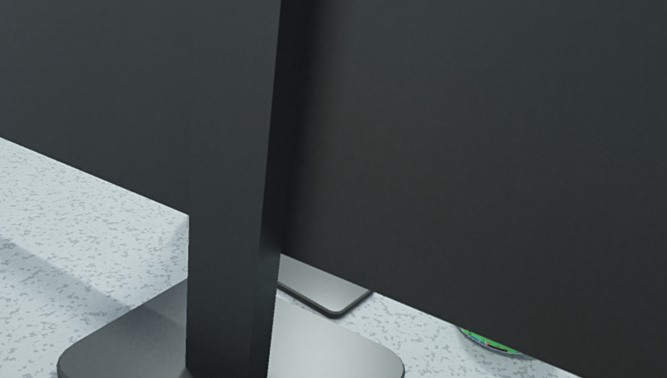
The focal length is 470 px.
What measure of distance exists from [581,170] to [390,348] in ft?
0.833

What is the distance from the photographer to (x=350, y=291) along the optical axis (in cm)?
46.7

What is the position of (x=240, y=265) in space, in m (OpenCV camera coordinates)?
(-0.057, 0.047, 0.290)

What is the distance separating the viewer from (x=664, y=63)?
186mm

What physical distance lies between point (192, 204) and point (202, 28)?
0.346 ft

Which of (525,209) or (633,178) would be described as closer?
(633,178)

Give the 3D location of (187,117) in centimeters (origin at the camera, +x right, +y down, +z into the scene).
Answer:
(-9.7, -4.7, 31.5)

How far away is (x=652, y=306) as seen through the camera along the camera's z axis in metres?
0.211

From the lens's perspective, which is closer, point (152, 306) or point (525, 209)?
point (525, 209)

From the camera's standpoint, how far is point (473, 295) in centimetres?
25.1

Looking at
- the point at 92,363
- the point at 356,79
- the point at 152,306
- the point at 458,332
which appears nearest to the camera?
the point at 356,79

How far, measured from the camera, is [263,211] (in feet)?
0.891

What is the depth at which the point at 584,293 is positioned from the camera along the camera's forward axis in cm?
22.4

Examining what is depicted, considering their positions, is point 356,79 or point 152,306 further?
point 152,306

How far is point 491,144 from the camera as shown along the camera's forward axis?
0.226 meters

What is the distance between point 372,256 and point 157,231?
1.142ft

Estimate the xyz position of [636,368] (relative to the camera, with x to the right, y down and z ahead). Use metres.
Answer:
(0.142, 0.084, 0.221)

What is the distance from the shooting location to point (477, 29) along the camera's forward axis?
21.5cm

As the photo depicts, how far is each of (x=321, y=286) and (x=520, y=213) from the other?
0.274 m

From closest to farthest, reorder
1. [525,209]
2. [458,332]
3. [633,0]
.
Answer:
[633,0], [525,209], [458,332]

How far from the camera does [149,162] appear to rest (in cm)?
34.4

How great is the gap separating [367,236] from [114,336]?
226 millimetres

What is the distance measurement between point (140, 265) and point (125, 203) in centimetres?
15.0
